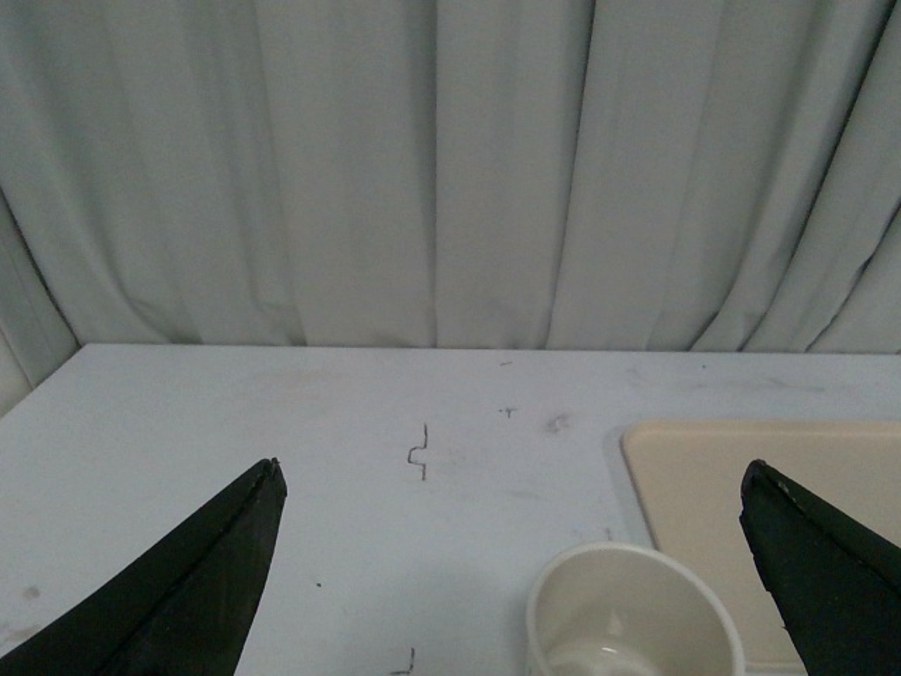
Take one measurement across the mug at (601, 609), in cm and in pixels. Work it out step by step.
Physical size ≈ 9.8 cm
Edge pixels: (527, 609), (725, 609)
Size in pixels = 725 − 527 = 198 px
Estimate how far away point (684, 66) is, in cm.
43.2
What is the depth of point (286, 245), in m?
0.55
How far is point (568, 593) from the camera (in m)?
0.30
